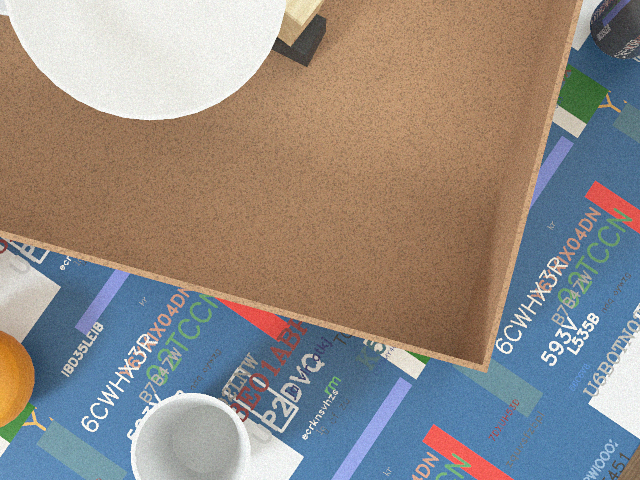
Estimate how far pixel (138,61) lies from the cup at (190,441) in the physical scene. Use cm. 28.9 cm
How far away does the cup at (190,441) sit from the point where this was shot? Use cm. 69.2 cm
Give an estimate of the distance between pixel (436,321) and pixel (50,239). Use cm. 30.9 cm
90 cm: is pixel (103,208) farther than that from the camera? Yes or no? no
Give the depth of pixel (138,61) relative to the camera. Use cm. 65.1 cm
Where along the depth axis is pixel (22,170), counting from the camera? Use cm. 71.3 cm
